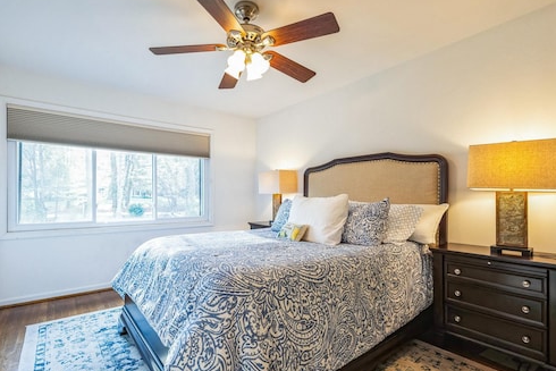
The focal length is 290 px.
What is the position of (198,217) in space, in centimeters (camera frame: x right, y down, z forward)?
(-121, 49, 439)

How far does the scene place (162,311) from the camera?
161 cm

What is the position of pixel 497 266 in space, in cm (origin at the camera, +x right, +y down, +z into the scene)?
(148, 55, 200)

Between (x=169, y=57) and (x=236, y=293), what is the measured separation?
95.4 inches

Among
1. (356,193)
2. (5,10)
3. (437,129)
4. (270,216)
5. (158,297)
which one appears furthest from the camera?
(270,216)

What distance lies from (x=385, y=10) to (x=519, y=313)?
7.33ft

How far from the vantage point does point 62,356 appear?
6.79ft

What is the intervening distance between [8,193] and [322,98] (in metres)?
3.71

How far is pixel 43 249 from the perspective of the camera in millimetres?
3156

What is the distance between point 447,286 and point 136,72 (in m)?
3.54

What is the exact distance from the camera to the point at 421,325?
2.29 meters

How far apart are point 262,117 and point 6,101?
10.4 ft

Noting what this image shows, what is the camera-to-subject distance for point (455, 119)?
2.64m

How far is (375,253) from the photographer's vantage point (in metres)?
2.05

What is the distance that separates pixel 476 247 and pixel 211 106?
3.58 metres

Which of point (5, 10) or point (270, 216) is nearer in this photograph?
point (5, 10)

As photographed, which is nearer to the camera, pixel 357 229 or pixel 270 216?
pixel 357 229

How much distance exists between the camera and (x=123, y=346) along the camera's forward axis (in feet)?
7.33

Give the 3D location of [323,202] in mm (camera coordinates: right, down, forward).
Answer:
(410, 156, 2632)

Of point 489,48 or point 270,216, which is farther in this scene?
point 270,216

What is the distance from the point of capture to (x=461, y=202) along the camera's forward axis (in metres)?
2.58

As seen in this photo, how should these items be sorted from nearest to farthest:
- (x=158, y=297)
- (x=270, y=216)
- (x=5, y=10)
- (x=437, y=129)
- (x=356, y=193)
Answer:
1. (x=158, y=297)
2. (x=5, y=10)
3. (x=437, y=129)
4. (x=356, y=193)
5. (x=270, y=216)

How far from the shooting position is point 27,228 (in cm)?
307
